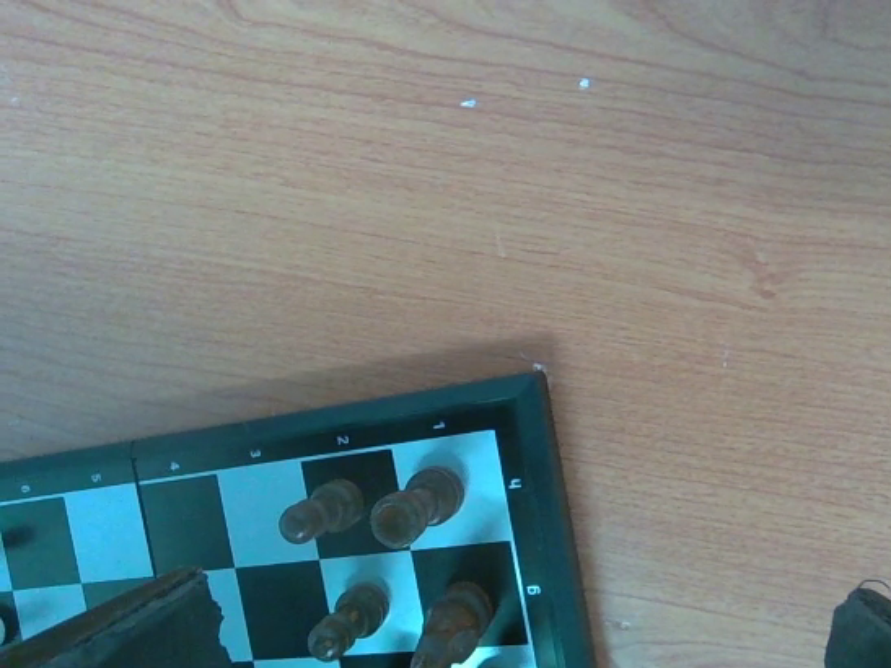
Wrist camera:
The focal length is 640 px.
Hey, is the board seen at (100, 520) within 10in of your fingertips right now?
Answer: yes
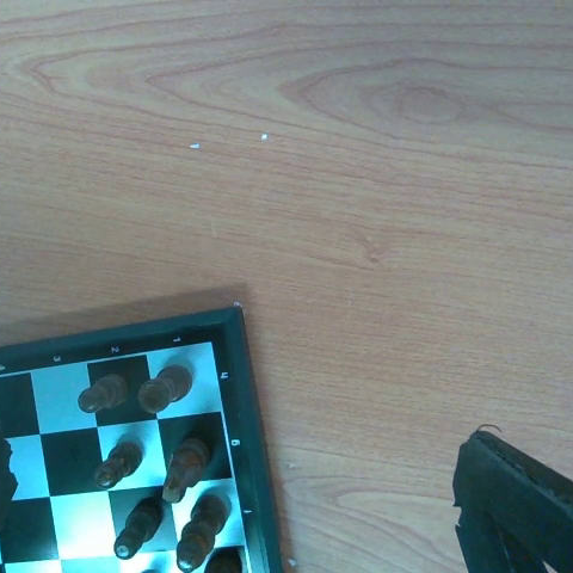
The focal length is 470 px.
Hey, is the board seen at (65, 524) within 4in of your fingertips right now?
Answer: no
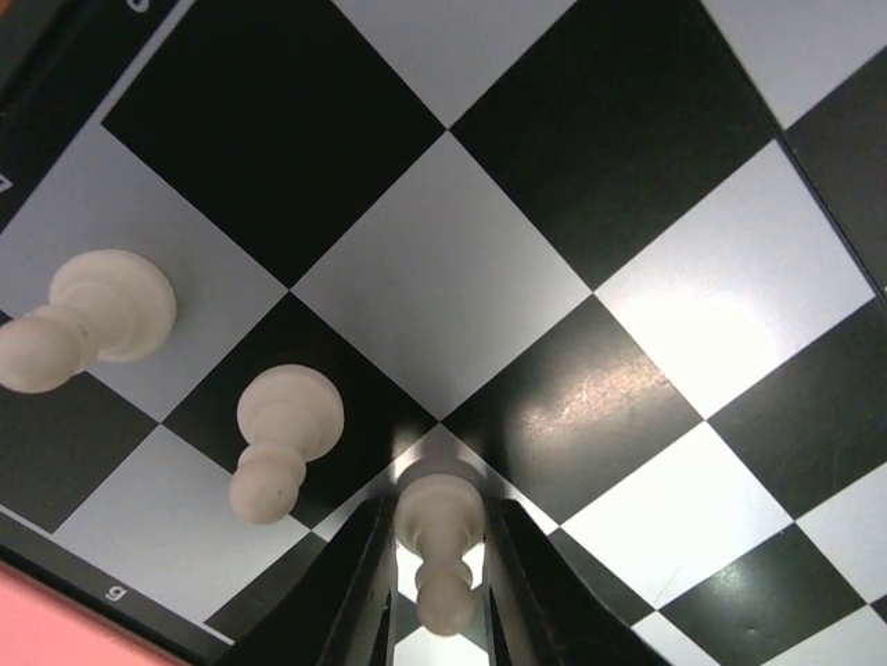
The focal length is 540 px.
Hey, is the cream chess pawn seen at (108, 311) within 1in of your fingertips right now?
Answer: no
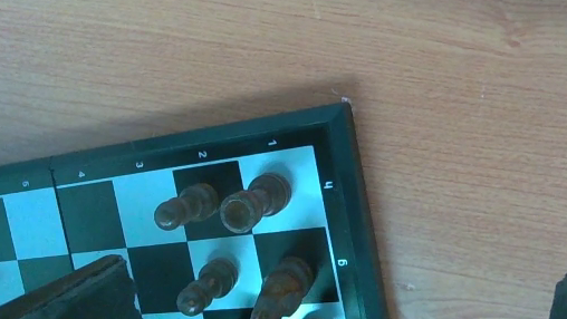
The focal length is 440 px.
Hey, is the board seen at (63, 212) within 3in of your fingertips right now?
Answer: no
